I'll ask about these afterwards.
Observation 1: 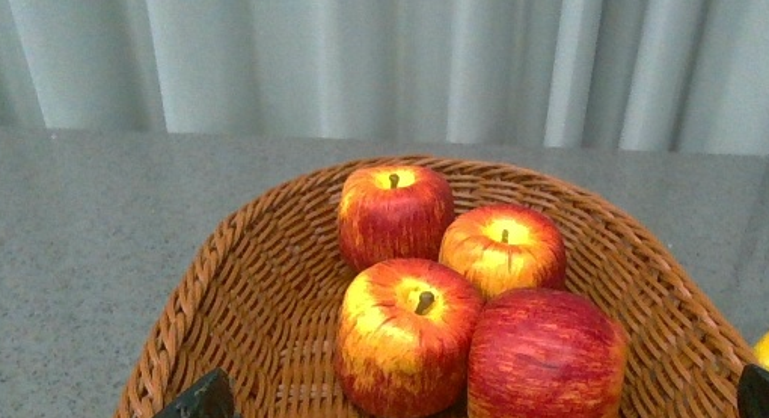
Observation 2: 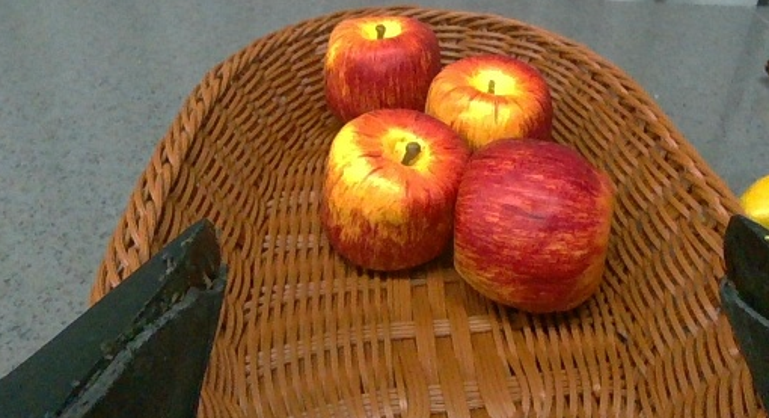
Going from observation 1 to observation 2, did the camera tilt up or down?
down

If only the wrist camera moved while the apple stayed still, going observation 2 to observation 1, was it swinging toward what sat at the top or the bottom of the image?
the top

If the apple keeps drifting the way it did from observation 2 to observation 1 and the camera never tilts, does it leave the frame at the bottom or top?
bottom

